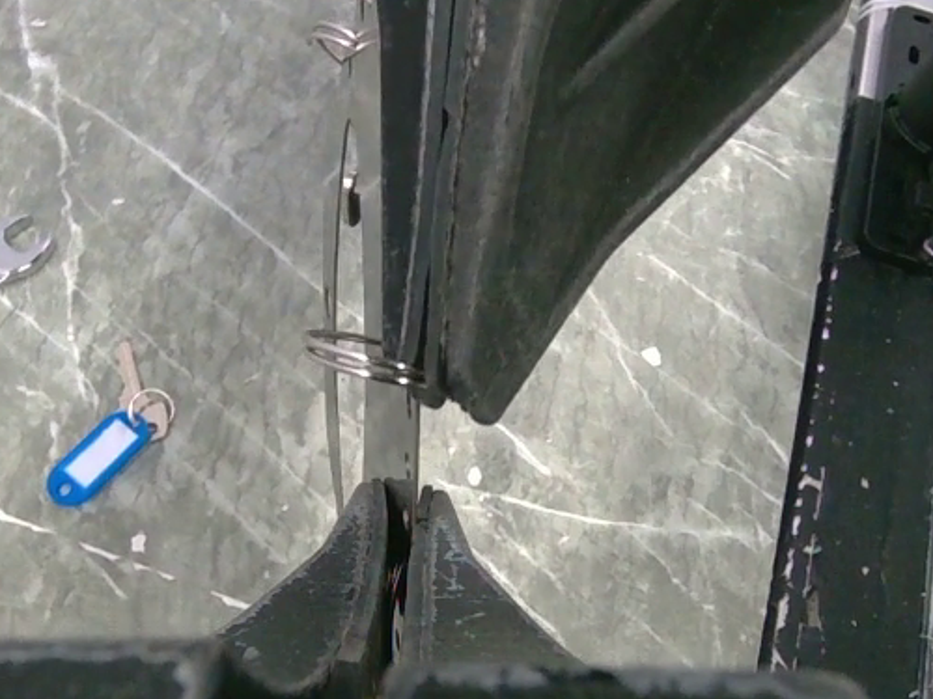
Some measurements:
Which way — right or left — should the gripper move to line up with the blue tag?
left

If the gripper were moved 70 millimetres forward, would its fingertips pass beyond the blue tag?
no

